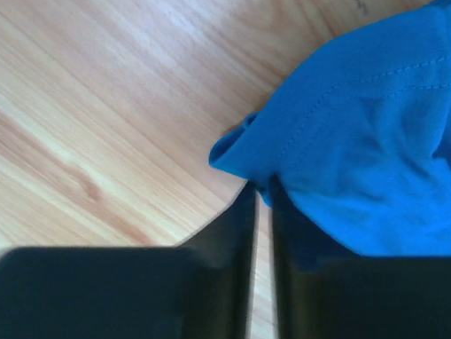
the shirt at (392,139) horizontal side vs hand = Right
